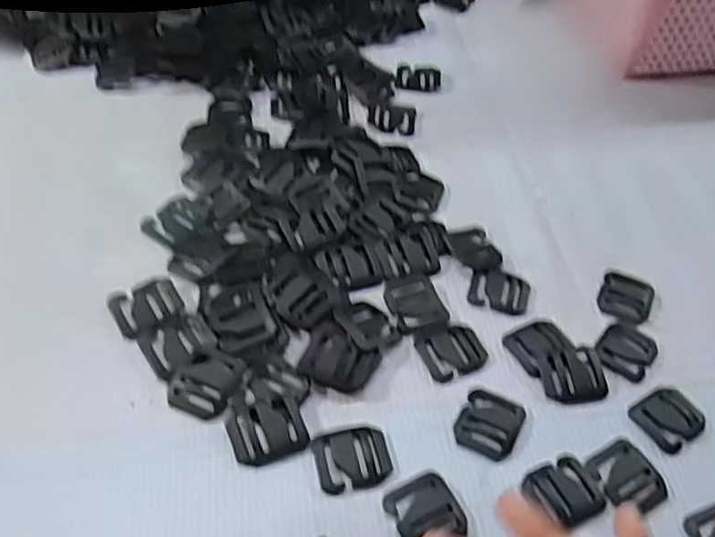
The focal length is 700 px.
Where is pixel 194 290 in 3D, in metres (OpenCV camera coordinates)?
(-0.090, 0.012, 0.394)

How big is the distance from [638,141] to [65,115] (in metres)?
0.410

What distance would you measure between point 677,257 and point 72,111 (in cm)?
41.9

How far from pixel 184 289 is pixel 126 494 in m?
0.116

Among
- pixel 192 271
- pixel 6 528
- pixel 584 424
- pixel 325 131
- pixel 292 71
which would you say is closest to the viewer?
pixel 6 528

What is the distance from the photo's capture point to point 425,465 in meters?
0.332

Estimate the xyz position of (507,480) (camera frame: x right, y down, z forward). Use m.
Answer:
(0.072, 0.101, 0.330)

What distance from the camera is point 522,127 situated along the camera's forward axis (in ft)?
1.656

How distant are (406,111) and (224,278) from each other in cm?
20.1

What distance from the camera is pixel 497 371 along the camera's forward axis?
1.214ft

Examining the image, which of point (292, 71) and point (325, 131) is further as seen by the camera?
point (292, 71)

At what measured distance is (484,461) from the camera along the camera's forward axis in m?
0.337

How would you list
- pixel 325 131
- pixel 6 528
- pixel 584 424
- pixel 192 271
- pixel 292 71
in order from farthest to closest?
pixel 292 71, pixel 325 131, pixel 192 271, pixel 584 424, pixel 6 528

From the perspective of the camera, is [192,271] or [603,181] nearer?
[192,271]

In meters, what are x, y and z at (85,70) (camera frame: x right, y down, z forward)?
(-0.199, -0.146, 0.526)

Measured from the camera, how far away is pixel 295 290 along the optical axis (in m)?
0.386

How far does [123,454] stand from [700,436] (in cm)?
28.6

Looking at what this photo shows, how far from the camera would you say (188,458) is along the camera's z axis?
0.330 meters

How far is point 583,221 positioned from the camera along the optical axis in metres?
0.454

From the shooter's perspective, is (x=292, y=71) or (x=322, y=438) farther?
(x=292, y=71)

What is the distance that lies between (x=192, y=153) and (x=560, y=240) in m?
0.246

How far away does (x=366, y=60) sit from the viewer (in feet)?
1.812

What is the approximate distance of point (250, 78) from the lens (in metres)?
0.527
